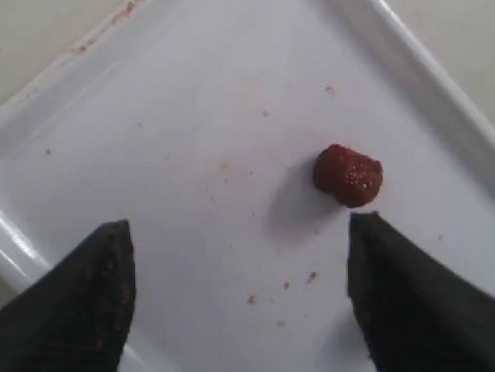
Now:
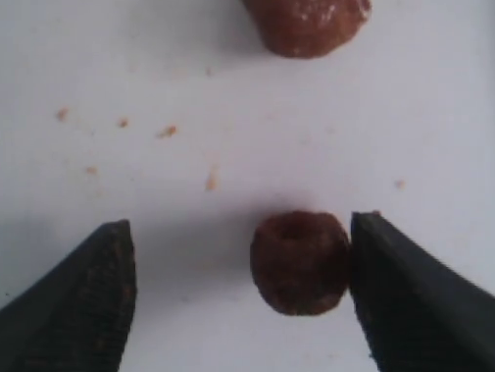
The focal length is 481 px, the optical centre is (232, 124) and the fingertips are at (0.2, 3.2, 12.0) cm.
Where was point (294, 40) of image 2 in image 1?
[347, 194]
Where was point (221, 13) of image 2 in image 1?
[309, 198]
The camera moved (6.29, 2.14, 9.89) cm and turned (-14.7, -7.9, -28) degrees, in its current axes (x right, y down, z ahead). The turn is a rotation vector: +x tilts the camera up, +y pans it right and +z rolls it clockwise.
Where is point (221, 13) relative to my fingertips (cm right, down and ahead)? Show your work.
Match in image 1: (309, 198)
Lens distortion: small
Without the rotation = (309, 198) rotated by (14.7, 7.9, 28) degrees = (360, 123)
Parallax in x = 360 − 221 = 139 px
Pixels from centre = 360 − 232 = 128 px
Depth = (focal length × move right − pixels from centre × move ahead) / parallax = (481 × 6.29 − 128 × 9.89) / 139 = (3025.49 − 1265.92) / 139 = 1759.57 / 139 = 12.7 cm
Right of the camera = (x − centre x) × depth / focal length = (221 − 232) × 12.7 / 481 = -0.3 cm
Down from the camera = (y − centre y) × depth / focal length = (13 − 124) × 12.7 / 481 = -2.9 cm
Offset = (right, down, depth) − fingertips = (-0.3, -2.9, 12.7) − (0.2, 3.2, 12.0) = (-0.5, -6.1, 0.7) cm
Would closing now pinch that exact spot? no
